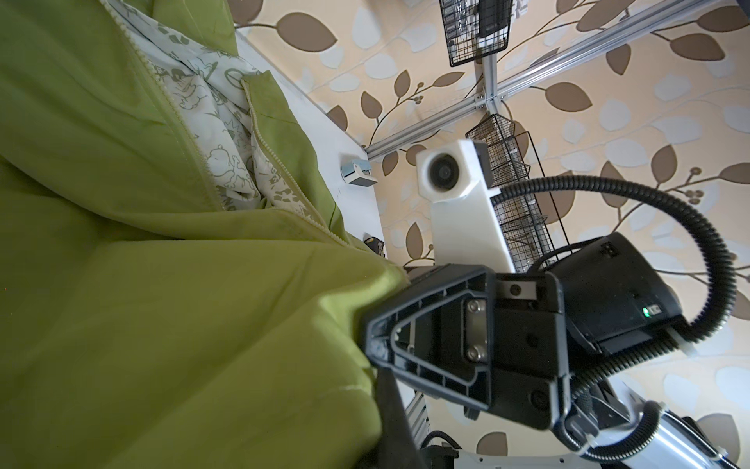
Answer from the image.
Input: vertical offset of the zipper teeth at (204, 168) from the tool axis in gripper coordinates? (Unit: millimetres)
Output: Up 29 millimetres.
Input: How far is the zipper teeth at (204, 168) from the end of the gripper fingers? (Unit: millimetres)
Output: Roughly 246 millimetres.
